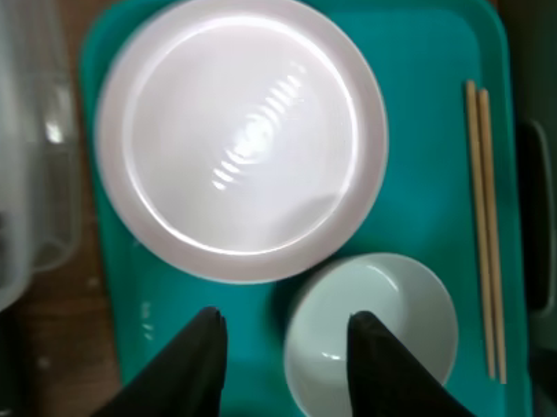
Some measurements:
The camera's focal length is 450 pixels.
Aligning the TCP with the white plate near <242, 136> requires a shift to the left.
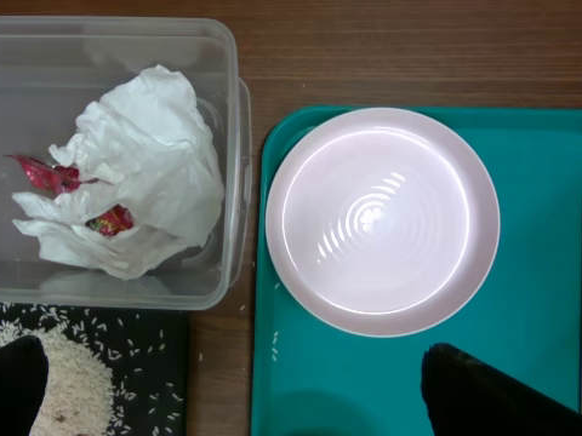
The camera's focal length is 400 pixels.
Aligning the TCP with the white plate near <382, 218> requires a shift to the right.
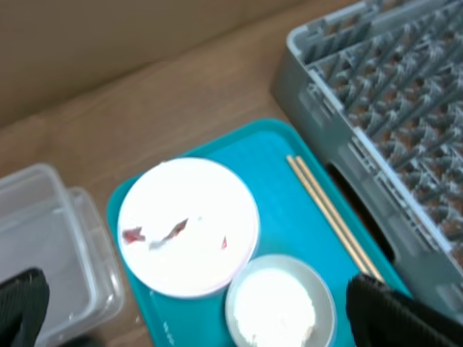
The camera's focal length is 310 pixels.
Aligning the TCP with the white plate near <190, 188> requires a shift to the left.
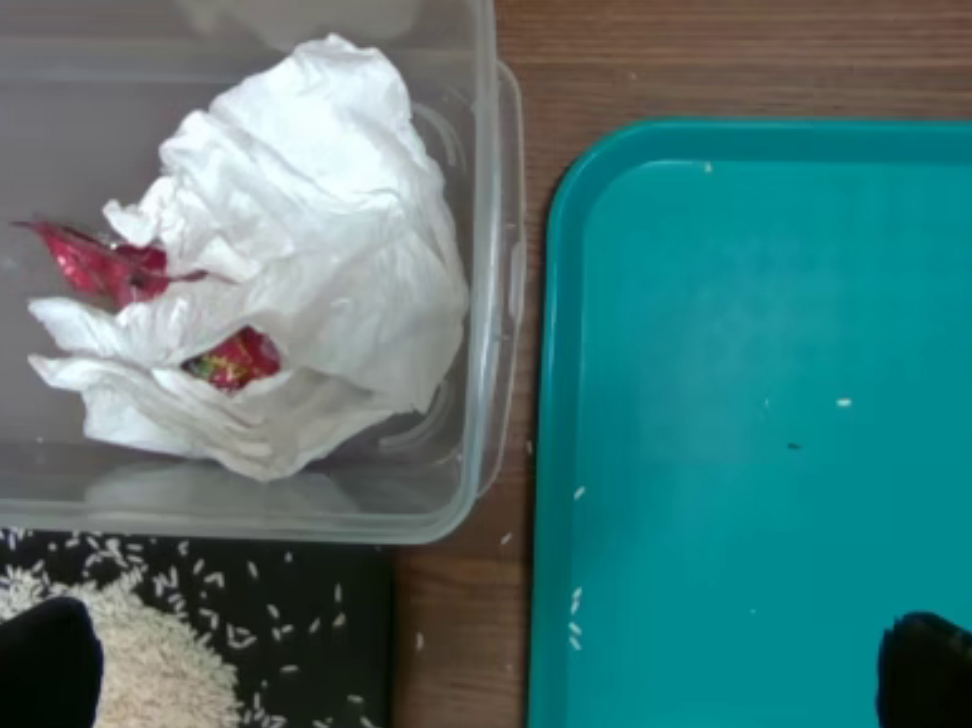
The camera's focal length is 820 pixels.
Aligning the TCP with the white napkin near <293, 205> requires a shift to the left.
